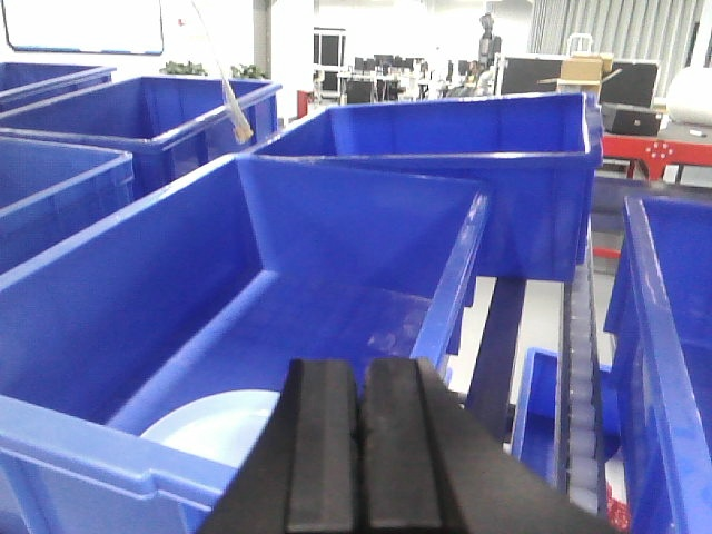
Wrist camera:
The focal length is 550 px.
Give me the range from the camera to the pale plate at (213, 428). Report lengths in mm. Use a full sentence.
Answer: In this image, the depth of the pale plate at (213, 428) is roughly 494 mm.
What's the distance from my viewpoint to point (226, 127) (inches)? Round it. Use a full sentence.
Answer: Looking through the camera, point (226, 127) is about 39 in away.
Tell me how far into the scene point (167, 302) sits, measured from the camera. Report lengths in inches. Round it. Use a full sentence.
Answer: In camera coordinates, point (167, 302) has a depth of 25 in.
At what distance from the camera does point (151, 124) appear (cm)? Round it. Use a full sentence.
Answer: Point (151, 124) is at a depth of 127 cm.
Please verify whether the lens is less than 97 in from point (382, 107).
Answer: yes
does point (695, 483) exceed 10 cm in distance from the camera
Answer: yes
